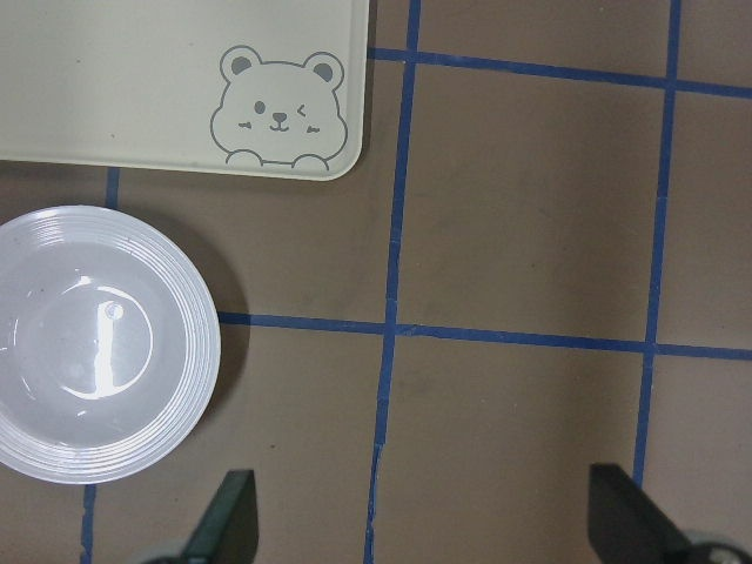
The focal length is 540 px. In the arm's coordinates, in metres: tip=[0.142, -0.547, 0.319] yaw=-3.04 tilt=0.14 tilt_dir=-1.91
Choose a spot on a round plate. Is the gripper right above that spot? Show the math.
Round plate: pixel (101, 340)
Spot straight below the gripper: (372, 361)
Offset right in the picture: about -0.231 m
Offset up in the picture: about 0.026 m
Picture right, in the arm's axes = (cos(yaw), sin(yaw)) = (cos(-3.04), sin(-3.04)) = (-0.995, -0.101)
Picture up, in the arm's axes = (-sin(yaw), cos(yaw)) = (0.101, -0.995)
Move = offset right * picture right + offset up * picture up = -0.231 * (-0.995, -0.101) + 0.026 * (0.101, -0.995) = (0.232, -0.003) m
Goal = tip + move = (0.142, -0.547) + (0.232, -0.003) = (0.374, -0.550) m
Length of the move = sqrt(0.232^2 + (-0.003)^2) = 0.232 m
Lined up (within 0.02 m)? 0.232 >= 0.02, so no
